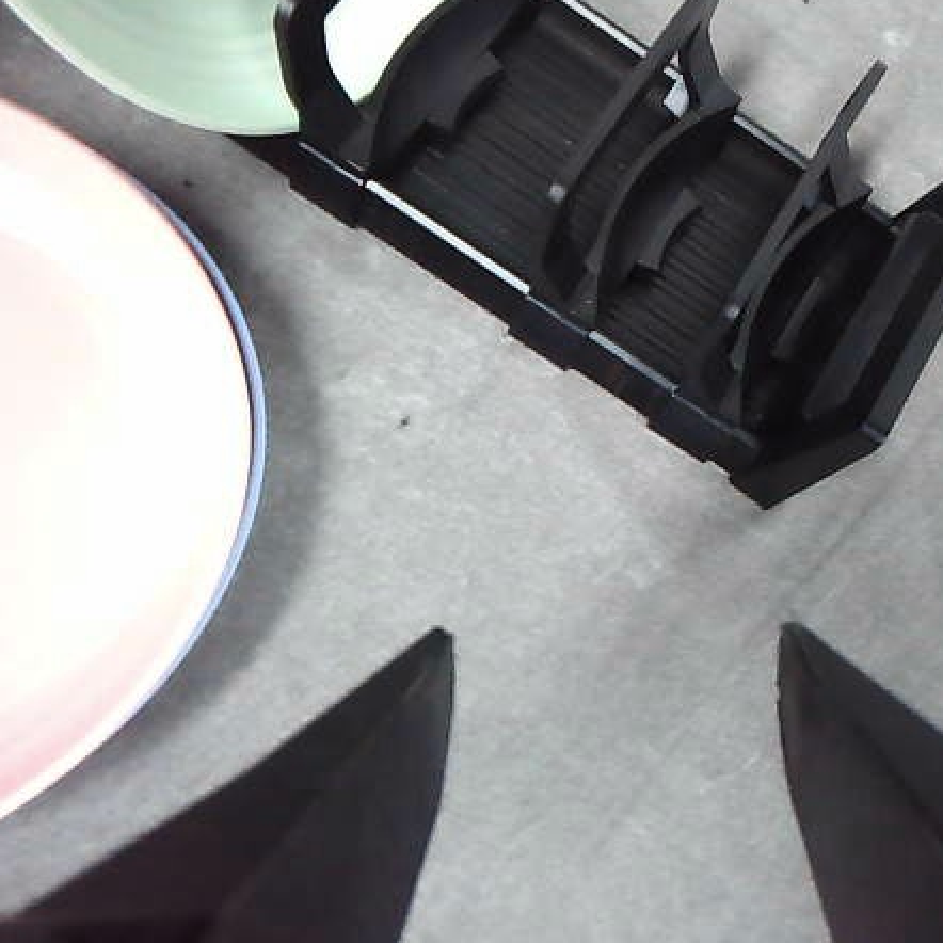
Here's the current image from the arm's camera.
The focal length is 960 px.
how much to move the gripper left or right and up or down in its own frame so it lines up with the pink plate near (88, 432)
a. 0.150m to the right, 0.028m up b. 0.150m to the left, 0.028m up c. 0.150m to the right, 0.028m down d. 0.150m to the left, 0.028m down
d
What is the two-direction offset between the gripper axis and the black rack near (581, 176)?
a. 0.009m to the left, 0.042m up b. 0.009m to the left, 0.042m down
a
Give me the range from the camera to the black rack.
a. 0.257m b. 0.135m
a
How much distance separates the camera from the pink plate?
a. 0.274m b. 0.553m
a
